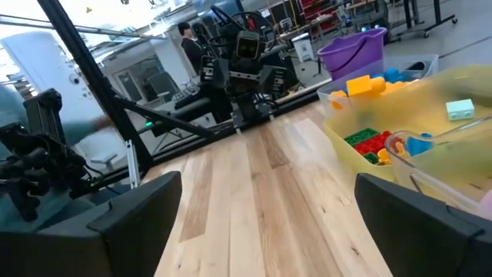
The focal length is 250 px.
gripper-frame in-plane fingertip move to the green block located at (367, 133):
right: 8 inches / down: 3 inches
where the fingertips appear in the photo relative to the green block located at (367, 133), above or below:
below
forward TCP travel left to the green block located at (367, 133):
12 inches
